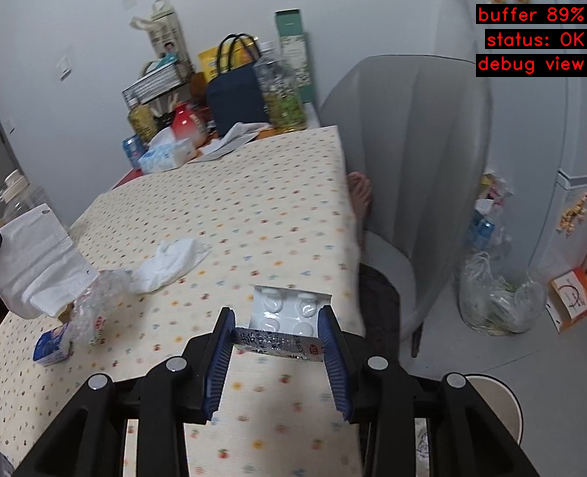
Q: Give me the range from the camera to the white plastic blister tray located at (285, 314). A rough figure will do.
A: Roughly 0.14 metres from the viewpoint.
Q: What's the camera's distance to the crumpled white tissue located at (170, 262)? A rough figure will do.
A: Close to 0.29 metres.
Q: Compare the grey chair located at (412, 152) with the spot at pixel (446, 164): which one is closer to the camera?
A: The spot at pixel (446, 164) is closer.
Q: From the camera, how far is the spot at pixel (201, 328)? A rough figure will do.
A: 0.23 metres or so.
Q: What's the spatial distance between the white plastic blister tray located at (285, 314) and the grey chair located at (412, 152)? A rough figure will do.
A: Somewhere around 0.52 metres.
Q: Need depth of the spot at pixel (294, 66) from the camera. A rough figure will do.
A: 0.80 metres or so.
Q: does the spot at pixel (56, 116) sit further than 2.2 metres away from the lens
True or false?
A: false
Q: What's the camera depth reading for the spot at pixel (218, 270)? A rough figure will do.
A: It's about 0.29 metres away.
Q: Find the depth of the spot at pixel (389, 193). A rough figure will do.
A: 0.63 metres from the camera.
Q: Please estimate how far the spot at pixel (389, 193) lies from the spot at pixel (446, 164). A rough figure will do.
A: The distance is about 0.22 metres.
